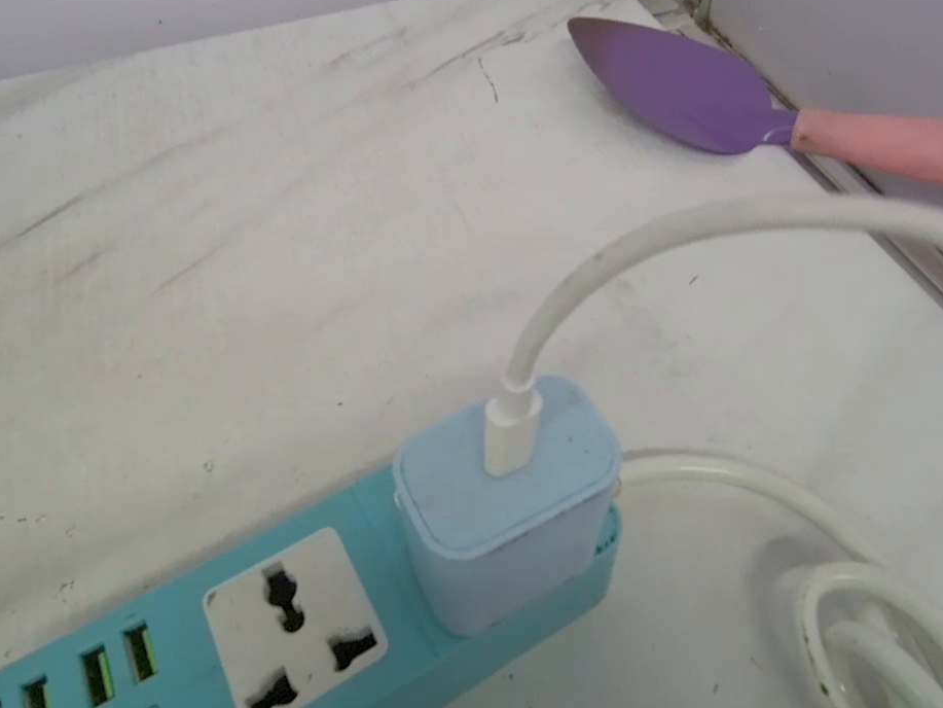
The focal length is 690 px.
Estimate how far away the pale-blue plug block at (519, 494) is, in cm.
13.6
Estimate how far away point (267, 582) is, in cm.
17.0
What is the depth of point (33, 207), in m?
0.292
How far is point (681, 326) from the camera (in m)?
0.252
